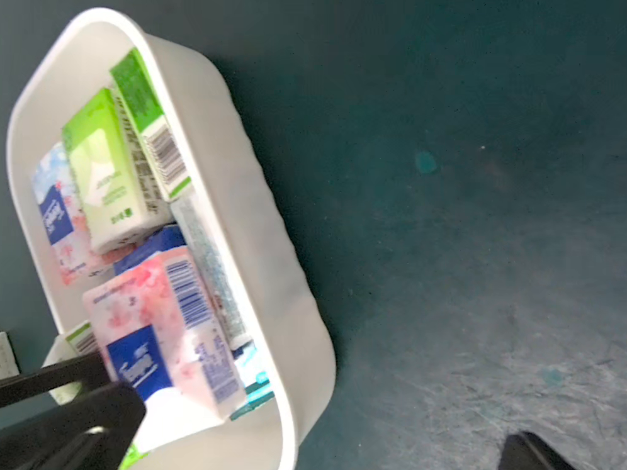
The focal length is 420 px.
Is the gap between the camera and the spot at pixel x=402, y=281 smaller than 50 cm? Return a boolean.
true
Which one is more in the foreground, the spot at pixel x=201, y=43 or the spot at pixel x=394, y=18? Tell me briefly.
It's the spot at pixel x=394, y=18.
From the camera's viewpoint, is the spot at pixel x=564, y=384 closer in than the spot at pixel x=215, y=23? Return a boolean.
true
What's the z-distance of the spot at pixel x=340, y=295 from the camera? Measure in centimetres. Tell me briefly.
I'd say 23.4 cm.
